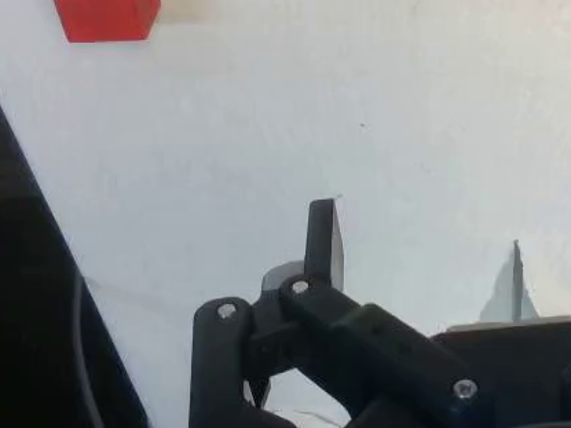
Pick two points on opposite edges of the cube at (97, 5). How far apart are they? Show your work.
True size ≈ 6.5 cm
Endpoints: (55, 5), (160, 5)
Size in pixels = 160 - 55 = 105 px
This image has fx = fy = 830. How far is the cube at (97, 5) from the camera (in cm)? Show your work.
Depth = focal length × true size / size in pixels = 830 × 6.5 / 105 = 51.4 cm
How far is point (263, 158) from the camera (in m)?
0.643
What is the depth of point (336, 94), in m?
0.601
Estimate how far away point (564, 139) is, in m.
0.626
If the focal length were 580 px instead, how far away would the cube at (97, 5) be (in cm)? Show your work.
Depth = focal length × true size / size in pixels = 580 × 6.5 / 105 = 35.9 cm
